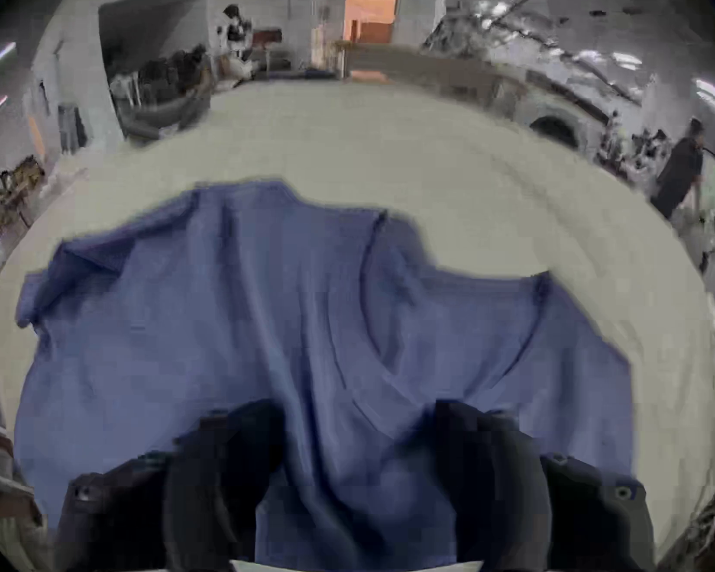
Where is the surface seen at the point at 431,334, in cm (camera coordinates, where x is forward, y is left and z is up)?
(14.9, -4.7, -3.0)

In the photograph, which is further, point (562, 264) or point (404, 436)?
point (562, 264)

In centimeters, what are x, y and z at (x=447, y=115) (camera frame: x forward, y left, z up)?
(40.5, -18.4, 34.7)

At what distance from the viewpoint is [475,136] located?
34.3 cm

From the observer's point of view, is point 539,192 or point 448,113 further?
point 448,113

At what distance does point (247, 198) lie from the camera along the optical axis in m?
0.186

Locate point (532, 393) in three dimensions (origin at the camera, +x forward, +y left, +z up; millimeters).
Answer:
(135, -124, -75)

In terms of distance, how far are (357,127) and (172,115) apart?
1.078 ft

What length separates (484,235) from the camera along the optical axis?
0.613 feet

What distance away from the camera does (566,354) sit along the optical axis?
0.148 metres

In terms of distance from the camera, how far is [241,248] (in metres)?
0.160

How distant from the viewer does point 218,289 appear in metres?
0.148

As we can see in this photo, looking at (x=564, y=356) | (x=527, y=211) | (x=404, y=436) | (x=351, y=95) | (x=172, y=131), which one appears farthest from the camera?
(x=351, y=95)

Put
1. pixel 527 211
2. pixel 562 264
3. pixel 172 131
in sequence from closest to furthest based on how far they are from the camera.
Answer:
pixel 562 264 < pixel 527 211 < pixel 172 131

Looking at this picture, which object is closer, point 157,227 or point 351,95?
point 157,227

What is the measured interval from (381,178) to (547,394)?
0.753 ft

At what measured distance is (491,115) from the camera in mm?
523

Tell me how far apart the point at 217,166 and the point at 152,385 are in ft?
0.720

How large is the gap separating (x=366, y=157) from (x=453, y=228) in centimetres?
12.5

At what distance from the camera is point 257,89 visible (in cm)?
44.9

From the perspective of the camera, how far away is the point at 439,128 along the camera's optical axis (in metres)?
0.334

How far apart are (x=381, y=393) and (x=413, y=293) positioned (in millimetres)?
68

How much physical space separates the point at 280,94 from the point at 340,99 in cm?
14.1
